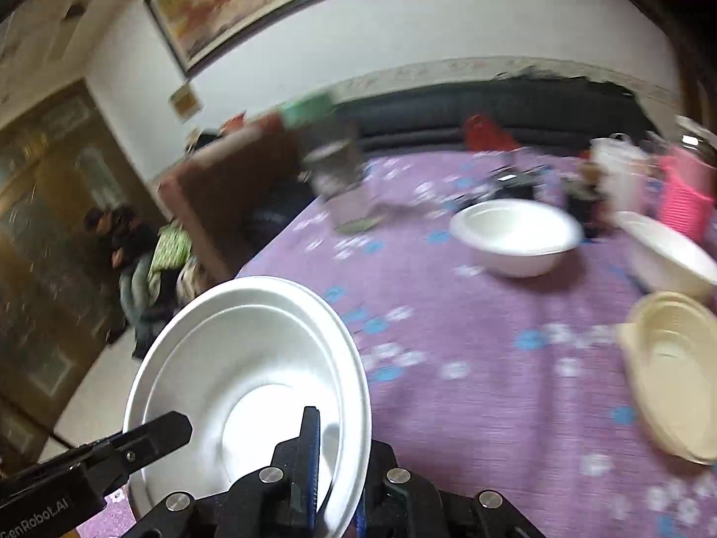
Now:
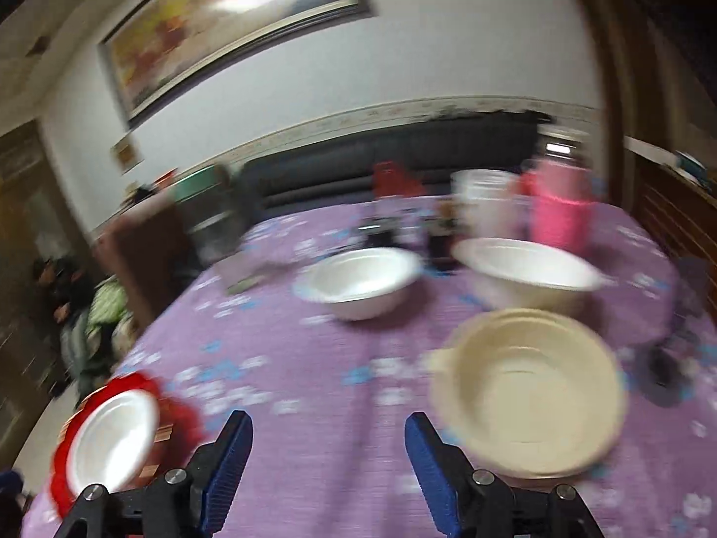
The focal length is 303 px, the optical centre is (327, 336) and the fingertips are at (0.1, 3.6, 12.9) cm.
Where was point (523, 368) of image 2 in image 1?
[671, 353]
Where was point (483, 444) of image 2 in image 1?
[667, 426]
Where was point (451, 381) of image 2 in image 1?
[638, 359]
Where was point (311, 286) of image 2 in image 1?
[464, 233]
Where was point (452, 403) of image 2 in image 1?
[642, 382]
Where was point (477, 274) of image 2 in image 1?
[636, 249]
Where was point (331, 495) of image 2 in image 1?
[520, 478]
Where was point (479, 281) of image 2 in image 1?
[634, 256]
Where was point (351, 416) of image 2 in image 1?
[531, 386]
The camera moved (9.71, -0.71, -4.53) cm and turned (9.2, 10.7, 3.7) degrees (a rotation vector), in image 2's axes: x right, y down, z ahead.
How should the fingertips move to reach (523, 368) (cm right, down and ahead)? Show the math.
Same point in image 1: (671, 353)
Lens distortion: too large to triangulate
Depth by eye ≈ 22.7 cm
Right of the camera ≈ 17.4 cm
Down from the camera ≈ 2.8 cm
From the fingertips = (right, down, depth) - fingertips = (17.4, 2.8, 22.7) - (0.1, 3.6, 12.9) = (17.3, -0.8, 9.8) cm
Between the fingers? no
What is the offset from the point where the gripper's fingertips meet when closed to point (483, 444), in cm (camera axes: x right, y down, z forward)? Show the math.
Same point in image 1: (667, 426)
Lens distortion: too large to triangulate
Depth by eye ≈ 15.9 cm
Right of the camera ≈ 9.5 cm
Down from the camera ≈ 6.6 cm
From the fingertips = (right, down, depth) - fingertips = (9.5, 6.6, 15.9) - (0.1, 3.6, 12.9) = (9.4, 3.0, 3.0) cm
Between the fingers? no
